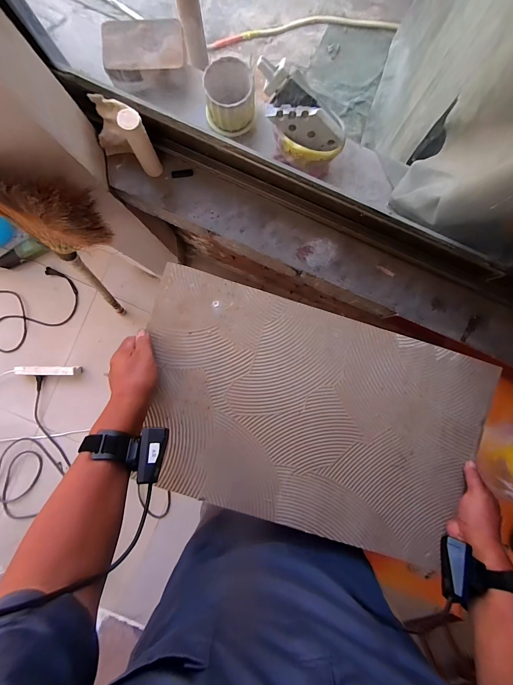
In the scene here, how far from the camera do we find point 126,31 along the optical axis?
0.51 m

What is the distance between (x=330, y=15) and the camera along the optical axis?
135.4cm

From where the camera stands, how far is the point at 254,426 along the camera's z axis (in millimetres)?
488

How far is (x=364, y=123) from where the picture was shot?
137.3cm

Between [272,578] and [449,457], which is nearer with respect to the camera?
[272,578]

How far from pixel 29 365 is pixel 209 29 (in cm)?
178.9

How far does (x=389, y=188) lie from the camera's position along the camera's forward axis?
0.56 meters

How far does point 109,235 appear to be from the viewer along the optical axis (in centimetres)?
44.3

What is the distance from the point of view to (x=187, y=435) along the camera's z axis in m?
0.49

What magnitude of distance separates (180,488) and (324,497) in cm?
24.3

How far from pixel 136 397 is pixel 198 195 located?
0.39 meters

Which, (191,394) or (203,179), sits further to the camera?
(203,179)

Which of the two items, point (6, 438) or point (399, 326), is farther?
point (6, 438)

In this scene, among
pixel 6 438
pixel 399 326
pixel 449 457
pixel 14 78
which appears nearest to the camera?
pixel 14 78

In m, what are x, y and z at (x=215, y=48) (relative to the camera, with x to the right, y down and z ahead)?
(-0.201, -1.442, 1.454)

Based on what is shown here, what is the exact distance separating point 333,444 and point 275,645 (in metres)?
0.30

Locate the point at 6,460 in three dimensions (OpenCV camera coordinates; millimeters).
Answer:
(-1012, 480, 1176)

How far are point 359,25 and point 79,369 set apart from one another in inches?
77.06

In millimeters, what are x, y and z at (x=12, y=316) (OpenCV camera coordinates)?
(-978, -101, 1170)

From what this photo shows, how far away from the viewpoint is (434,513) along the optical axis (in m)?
0.48

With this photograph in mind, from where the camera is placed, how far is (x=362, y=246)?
0.55 m

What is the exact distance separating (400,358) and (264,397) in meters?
0.24

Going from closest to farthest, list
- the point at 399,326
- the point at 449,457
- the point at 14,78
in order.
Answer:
the point at 14,78 → the point at 449,457 → the point at 399,326
